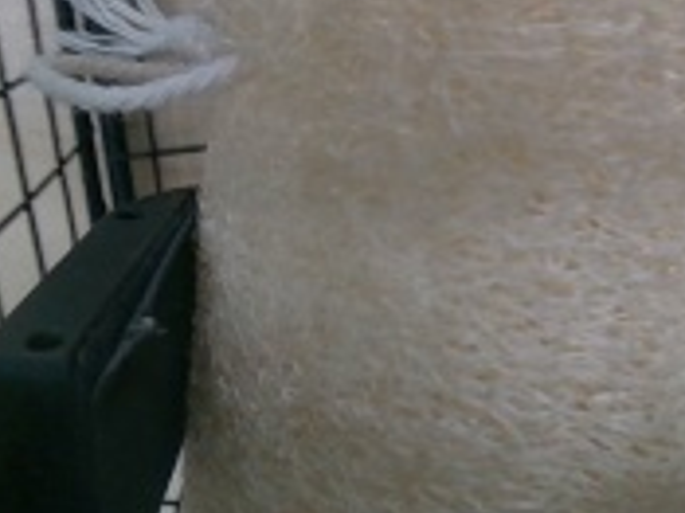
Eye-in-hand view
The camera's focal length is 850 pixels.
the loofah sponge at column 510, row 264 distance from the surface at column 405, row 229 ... 0.4 inches
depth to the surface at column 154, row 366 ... 3.1 inches
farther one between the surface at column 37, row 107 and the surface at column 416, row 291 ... The surface at column 37, row 107
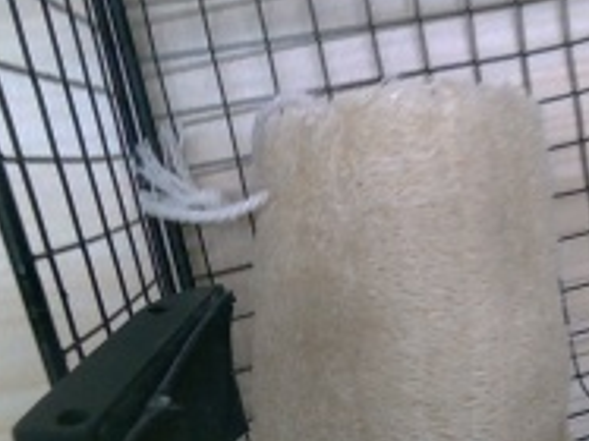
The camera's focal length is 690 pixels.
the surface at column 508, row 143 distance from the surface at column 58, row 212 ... 4.4 inches
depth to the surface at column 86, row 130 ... 6.9 inches
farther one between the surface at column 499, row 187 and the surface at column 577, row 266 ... The surface at column 577, row 266
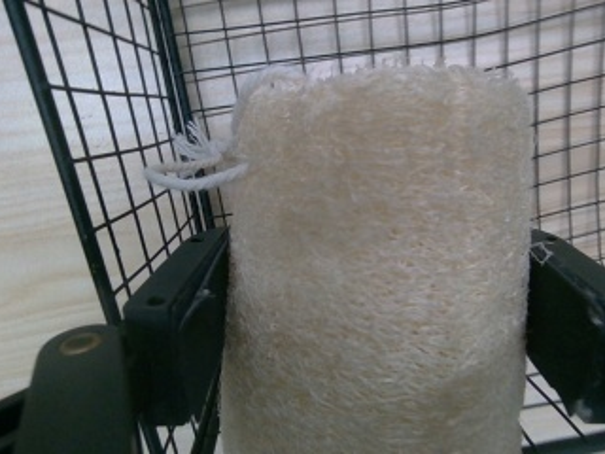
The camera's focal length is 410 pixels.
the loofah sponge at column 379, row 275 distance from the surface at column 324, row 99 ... 1.2 inches
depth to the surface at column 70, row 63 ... 5.8 inches
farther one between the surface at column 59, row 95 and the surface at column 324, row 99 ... The surface at column 59, row 95
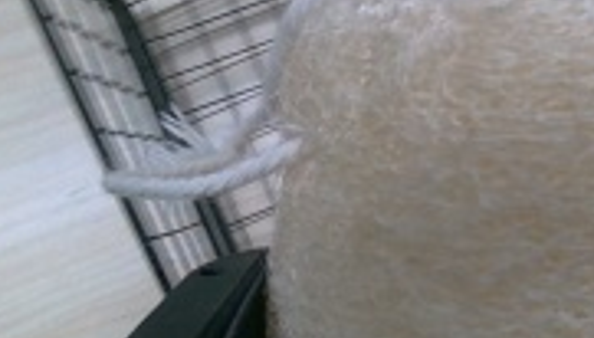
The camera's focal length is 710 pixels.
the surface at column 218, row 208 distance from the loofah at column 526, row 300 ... 7.4 inches
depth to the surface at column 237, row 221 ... 9.8 inches
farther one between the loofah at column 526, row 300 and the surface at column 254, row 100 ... The surface at column 254, row 100
